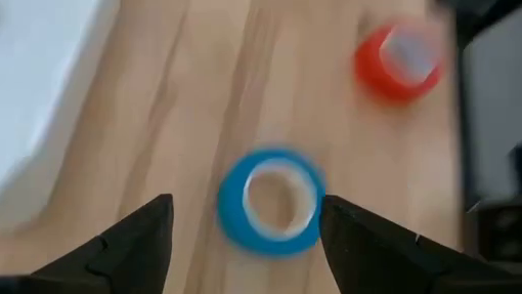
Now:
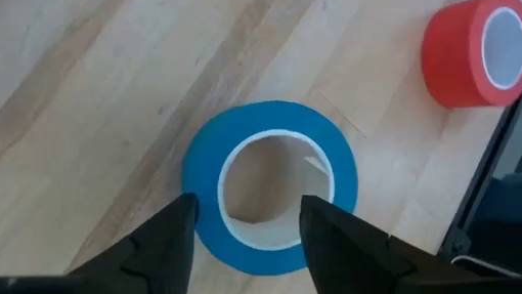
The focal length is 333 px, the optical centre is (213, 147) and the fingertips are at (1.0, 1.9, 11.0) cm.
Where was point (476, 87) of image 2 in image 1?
[405, 85]
